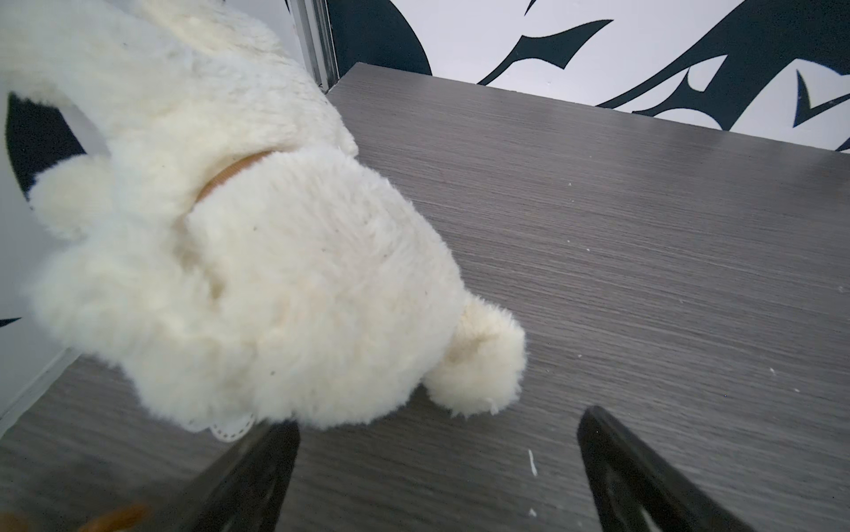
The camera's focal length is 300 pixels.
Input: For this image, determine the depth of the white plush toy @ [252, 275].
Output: 8.3 centimeters
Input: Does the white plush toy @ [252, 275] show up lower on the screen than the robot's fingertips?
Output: no
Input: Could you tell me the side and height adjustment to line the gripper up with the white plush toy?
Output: left 5.0 centimeters; up 4.6 centimeters
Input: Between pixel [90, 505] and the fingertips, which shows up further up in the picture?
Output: the fingertips
